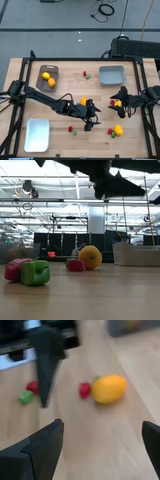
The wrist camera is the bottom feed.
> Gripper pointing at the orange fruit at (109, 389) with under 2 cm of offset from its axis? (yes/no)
no
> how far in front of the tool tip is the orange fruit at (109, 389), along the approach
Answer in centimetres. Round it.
about 18 cm
